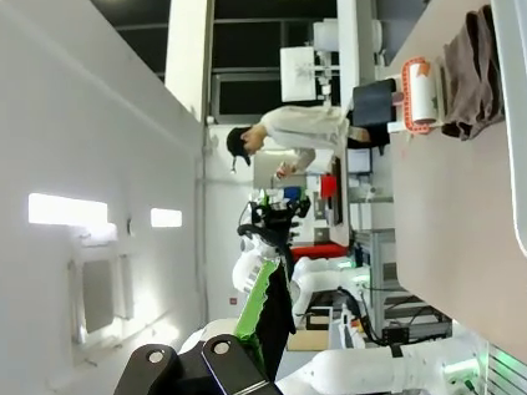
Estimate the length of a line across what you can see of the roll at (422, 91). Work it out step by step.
Actual size ≈ 10.6 cm
Edge pixels: (421, 62), (424, 123)
Size in pixels = √((424 − 421)² + (123 − 62)²) = 61 px
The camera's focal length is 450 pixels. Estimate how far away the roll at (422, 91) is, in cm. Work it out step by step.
Distance from the camera = focal length × actual size ÷ size in pixels = 450 × 10.6 ÷ 61 = 78.2 cm
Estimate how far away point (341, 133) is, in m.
2.655
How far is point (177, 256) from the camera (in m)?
4.741
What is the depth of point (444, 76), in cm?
76.4
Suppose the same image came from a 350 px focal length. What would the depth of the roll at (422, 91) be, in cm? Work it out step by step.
Distance from the camera = focal length × actual size ÷ size in pixels = 350 × 10.6 ÷ 61 = 60.8 cm
